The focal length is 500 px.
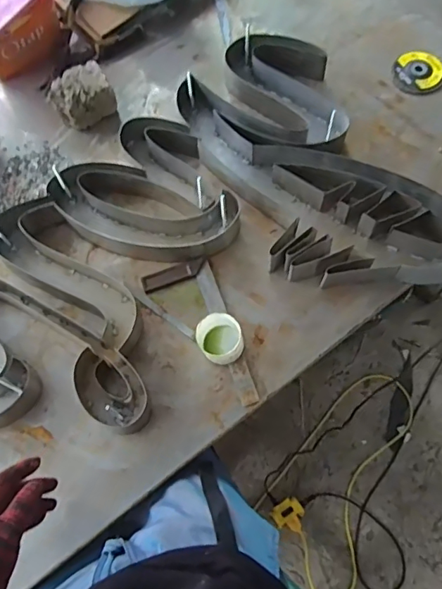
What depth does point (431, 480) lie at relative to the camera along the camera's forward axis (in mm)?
1356

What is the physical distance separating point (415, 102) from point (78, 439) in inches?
32.51

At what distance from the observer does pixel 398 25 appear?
1.005 metres

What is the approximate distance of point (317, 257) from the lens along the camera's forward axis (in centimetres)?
78.1

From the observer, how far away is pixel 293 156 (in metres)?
0.852

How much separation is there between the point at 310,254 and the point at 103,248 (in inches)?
13.54

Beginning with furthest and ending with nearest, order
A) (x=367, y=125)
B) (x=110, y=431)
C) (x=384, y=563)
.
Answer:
(x=384, y=563)
(x=367, y=125)
(x=110, y=431)

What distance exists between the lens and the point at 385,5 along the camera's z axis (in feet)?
3.375

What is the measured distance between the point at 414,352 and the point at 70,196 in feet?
3.671

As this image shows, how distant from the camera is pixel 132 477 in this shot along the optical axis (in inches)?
26.81

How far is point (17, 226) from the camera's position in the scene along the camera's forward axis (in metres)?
0.835

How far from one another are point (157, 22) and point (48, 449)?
86.5cm

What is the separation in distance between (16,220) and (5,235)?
0.031 meters

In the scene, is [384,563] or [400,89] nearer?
[400,89]

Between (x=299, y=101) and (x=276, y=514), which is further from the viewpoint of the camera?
(x=276, y=514)

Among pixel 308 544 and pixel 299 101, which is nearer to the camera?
pixel 299 101

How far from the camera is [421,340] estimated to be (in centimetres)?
151.6

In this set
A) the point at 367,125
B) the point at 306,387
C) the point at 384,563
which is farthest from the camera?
the point at 306,387

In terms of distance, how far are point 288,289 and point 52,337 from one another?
38.1 centimetres

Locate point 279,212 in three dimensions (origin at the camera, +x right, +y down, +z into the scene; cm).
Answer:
(9.7, -13.4, 83.5)

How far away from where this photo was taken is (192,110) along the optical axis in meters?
0.929

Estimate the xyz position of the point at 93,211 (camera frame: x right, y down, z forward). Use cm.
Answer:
(-22.9, -14.7, 89.1)

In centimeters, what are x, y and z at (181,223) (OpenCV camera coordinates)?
(-6.5, -11.6, 82.7)
